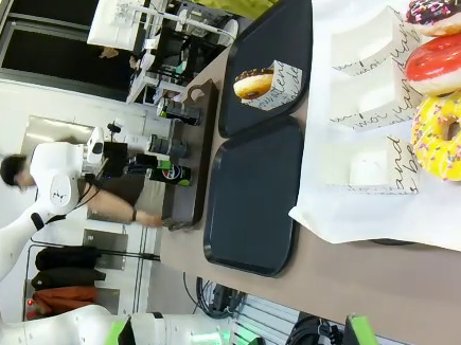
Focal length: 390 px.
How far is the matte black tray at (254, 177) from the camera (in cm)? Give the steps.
Actual size ≈ 26.6 cm
Edge pixels: (245, 270), (260, 124)
Size in pixels = √((260 − 245)² + (270 − 124)²) = 147 px
Depth = focal length × actual size / size in pixels = 390 × 26.6 / 147 = 70.6 cm
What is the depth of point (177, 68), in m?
3.074
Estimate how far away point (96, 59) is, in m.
4.164
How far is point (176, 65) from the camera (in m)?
3.102
